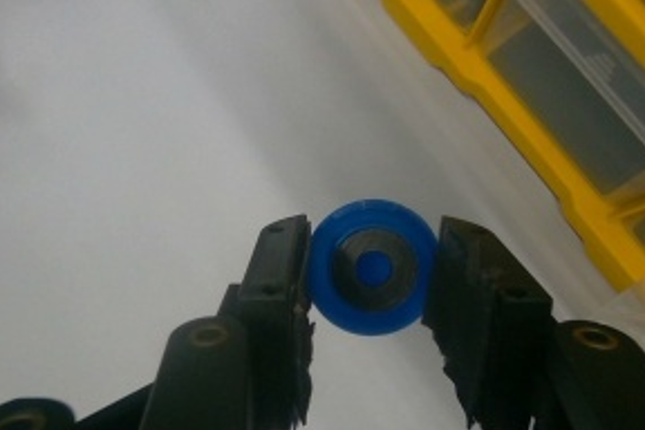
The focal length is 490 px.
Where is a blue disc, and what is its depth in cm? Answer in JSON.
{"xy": [372, 238], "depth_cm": 10.1}
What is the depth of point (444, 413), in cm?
26.3
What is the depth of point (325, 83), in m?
0.297
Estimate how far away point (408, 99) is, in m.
0.295
